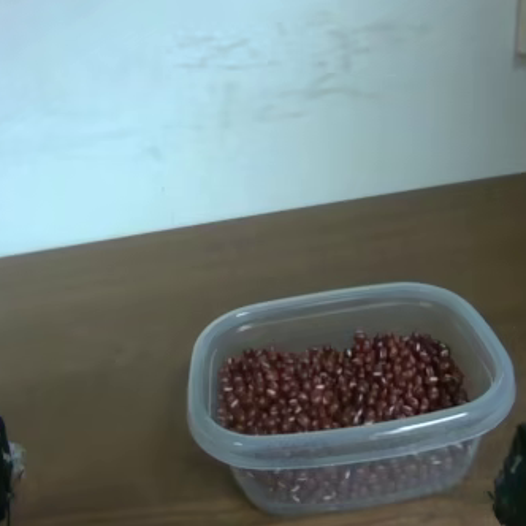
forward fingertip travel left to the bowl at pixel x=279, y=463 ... 0.094 m
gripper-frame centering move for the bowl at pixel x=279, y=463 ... 0.007 m right and 0.104 m down
